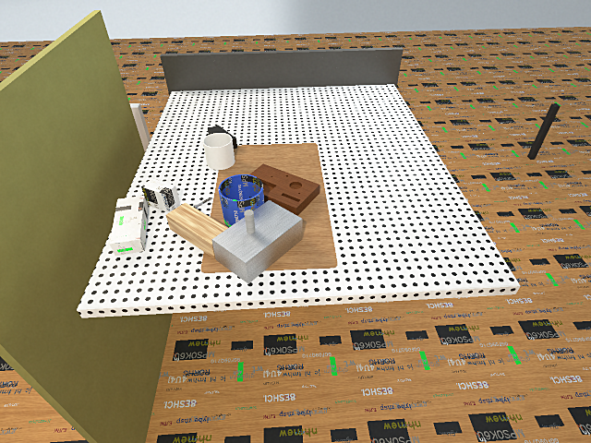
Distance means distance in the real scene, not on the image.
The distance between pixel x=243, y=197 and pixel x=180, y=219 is 146 mm.
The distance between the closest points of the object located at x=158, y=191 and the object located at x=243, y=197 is 111 mm.
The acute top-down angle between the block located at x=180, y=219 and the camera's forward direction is 51 deg.
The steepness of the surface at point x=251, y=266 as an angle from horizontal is 90 deg.
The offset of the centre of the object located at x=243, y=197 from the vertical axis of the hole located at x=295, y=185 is 135 mm.
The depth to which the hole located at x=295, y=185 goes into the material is 8 mm.
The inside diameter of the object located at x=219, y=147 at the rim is 68 mm.
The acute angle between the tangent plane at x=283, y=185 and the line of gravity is 90 deg.
